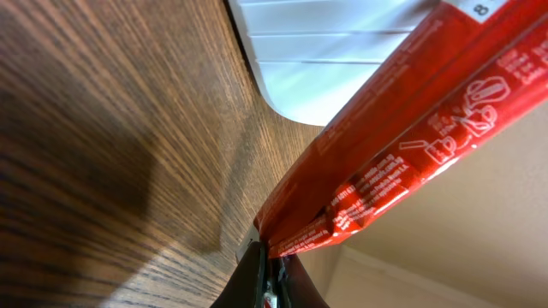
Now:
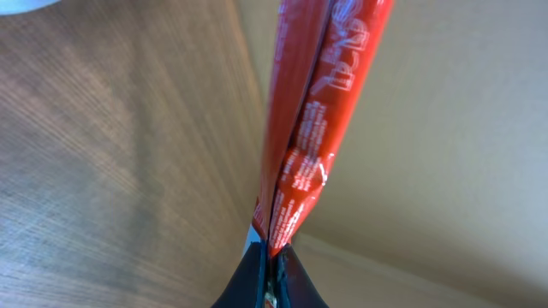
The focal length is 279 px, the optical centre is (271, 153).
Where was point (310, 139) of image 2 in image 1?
moved
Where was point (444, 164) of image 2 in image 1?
[534, 198]
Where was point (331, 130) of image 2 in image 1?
moved
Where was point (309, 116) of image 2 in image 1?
moved
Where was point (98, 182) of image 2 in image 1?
hidden
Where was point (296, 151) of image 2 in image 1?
moved
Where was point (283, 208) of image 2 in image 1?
moved
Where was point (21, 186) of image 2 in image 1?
hidden
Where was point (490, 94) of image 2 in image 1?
out of view
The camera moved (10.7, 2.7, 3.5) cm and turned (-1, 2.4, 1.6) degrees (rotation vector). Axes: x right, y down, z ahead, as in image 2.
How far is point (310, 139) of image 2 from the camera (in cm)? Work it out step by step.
In image 1: it moved, so can't triangulate
Depth ≈ 7.4 cm
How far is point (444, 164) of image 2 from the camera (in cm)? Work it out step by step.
In image 1: (534, 198)
Lens distortion: small
With the camera's turn undone = (534, 198) rotated by (1, -2.4, -1.6) degrees = (513, 185)
Parallax in x = 513 − 444 = 69 px
Pixels from centre = 513 − 271 = 242 px
Depth = (focal length × move right − pixels from centre × move ahead) ÷ parallax = (279 × 10.7 − 242 × 3.5) ÷ 69 = (2985.3 − 847) ÷ 69 = 2138.3 ÷ 69 = 31.0 cm
